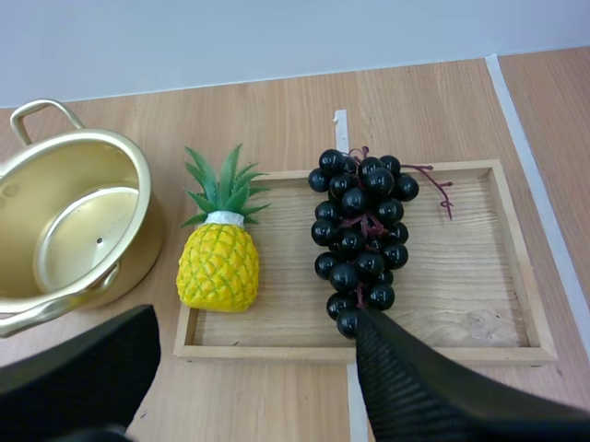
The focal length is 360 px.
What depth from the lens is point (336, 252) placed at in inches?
10.43

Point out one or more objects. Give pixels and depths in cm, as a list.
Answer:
- pot [146,197]: 27.3 cm
- pineapple [218,267]: 24.3 cm
- grapes [359,231]: 26.8 cm
- tray [461,267]: 27.7 cm

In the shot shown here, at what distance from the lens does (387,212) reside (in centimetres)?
25.6

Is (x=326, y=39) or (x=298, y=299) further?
(x=326, y=39)

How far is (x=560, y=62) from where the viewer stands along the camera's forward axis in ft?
1.194

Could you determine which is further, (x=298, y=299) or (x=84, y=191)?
(x=84, y=191)

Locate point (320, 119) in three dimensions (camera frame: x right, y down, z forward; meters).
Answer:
(0.022, -0.111, 0.375)

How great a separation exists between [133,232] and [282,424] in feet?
0.576

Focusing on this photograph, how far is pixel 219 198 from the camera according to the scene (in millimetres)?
280

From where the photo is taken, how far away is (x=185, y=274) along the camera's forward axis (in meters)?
0.247

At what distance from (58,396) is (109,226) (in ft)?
1.030

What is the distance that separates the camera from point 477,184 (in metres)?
0.306

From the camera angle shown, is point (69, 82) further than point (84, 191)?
Yes

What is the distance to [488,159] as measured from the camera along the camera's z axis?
1.066ft

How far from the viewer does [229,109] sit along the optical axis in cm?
40.2

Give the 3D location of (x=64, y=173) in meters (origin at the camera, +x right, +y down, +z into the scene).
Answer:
(-0.223, -0.049, 0.337)

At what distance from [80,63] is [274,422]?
0.419 meters

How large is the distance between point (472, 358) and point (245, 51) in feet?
1.166
